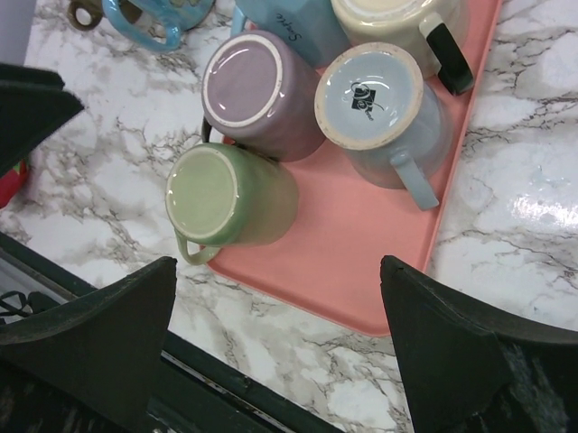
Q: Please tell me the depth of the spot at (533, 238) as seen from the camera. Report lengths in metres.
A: 0.253m.
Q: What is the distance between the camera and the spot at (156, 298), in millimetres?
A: 127mm.
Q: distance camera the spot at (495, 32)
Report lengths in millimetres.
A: 269mm.
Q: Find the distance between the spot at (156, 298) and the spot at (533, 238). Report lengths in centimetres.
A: 25.6cm.
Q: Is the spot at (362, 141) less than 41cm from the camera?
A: Yep.
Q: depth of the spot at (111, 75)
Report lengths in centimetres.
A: 46.2cm.
